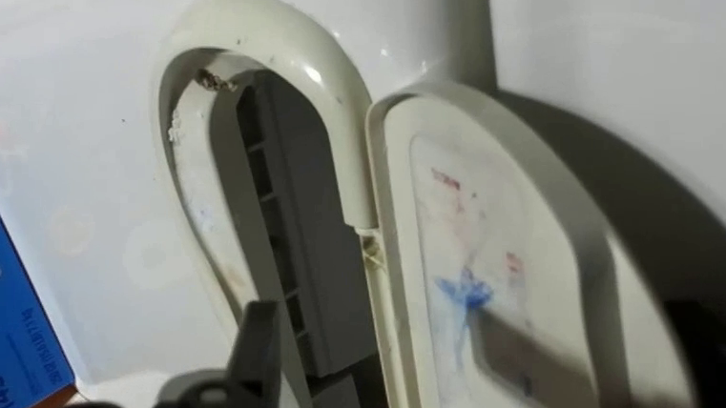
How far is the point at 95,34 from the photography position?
0.331 metres

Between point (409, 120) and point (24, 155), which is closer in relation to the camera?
point (409, 120)

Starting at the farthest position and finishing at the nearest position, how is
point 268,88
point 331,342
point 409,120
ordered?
point 331,342
point 268,88
point 409,120

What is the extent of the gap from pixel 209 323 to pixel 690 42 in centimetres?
30.3

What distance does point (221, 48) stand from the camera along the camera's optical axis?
0.237 meters

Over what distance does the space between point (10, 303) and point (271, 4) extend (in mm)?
517

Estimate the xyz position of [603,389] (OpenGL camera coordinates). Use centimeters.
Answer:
(5.7, -4.4, -16.7)

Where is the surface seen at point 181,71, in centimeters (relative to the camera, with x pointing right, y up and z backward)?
(-7.1, 5.2, -27.2)

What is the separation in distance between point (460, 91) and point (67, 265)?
44.7 centimetres

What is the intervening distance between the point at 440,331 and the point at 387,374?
0.158ft

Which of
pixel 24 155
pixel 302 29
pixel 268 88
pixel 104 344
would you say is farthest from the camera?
pixel 104 344

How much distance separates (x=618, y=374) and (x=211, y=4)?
179 millimetres

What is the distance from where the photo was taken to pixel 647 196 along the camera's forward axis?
0.555ft

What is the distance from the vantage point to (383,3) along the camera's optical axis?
0.195m

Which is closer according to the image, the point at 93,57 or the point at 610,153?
the point at 610,153

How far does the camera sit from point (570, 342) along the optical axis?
16.9cm

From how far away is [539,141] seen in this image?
166 mm

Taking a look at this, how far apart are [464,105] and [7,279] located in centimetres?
57.2

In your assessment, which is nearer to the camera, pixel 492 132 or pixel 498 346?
pixel 492 132

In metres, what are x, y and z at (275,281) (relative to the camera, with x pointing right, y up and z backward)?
(-0.042, -0.037, -0.333)

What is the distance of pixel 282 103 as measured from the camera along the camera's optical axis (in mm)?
294

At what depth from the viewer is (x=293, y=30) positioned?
0.219 m

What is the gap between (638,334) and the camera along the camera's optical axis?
0.159m
